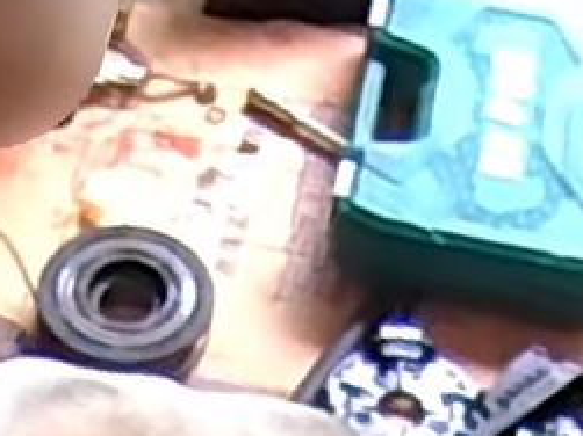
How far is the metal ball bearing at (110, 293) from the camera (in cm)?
101.4
